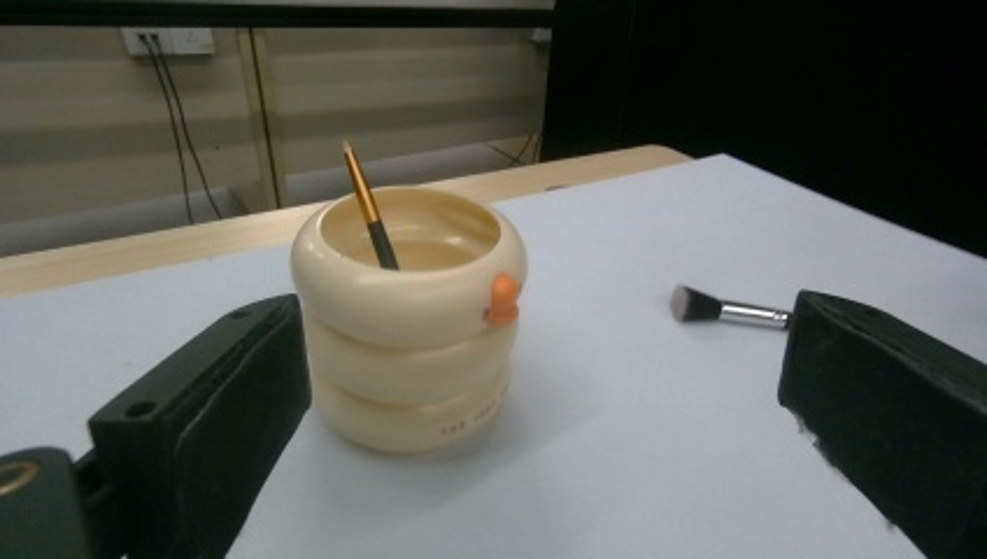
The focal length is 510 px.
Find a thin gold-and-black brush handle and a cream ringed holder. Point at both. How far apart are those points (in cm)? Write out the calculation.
Thin gold-and-black brush handle: at (371, 206), depth ≈ 23.9 cm
Cream ringed holder: at (408, 313), depth ≈ 19.0 cm
Gap across the image ≈ 5.4 cm
Depth gap = 23.9 - 19.0 = 4.9 cm
Total distance = √(gap across the image² + depth gap²) = √(5.4² + 4.9²) = 7.3 cm
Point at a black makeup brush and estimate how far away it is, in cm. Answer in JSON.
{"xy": [729, 310], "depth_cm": 34.6}
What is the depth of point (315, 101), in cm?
141.9
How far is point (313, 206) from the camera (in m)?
0.479
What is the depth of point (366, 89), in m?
1.494
